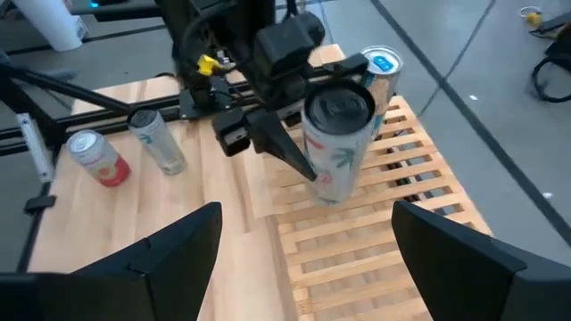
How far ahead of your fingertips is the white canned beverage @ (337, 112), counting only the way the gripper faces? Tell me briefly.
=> 148mm in the pointing direction.
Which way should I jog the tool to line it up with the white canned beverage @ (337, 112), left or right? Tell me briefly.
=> Right, that's it.
